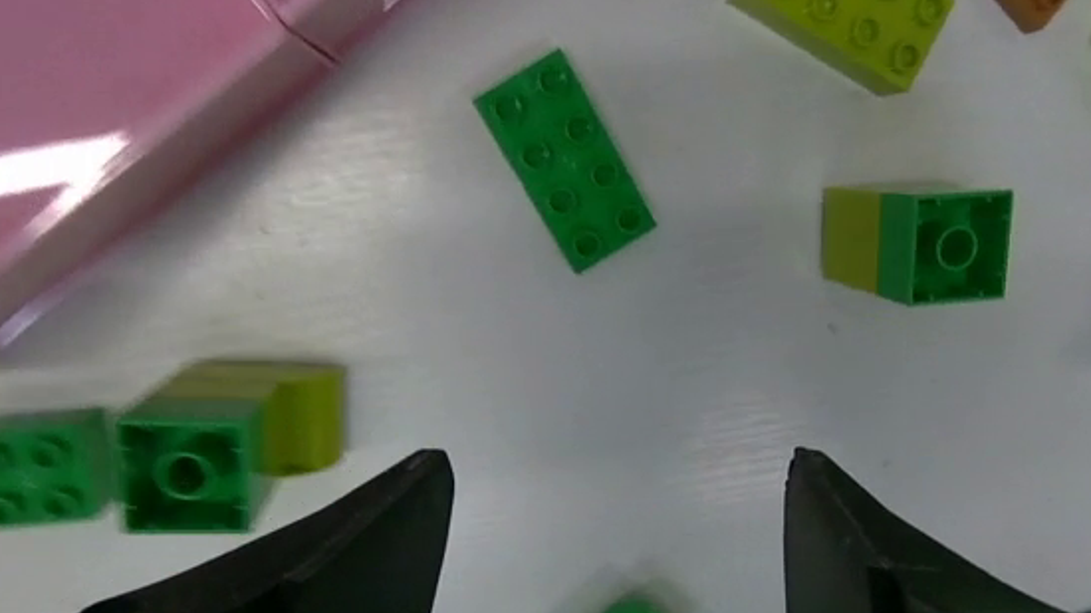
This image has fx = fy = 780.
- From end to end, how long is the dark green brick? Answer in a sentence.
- That's around 6.2 centimeters.
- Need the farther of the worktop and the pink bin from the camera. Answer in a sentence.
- It's the worktop.
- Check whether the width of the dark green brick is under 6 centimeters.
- yes
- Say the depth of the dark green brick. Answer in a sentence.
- The depth is 24.5 centimeters.
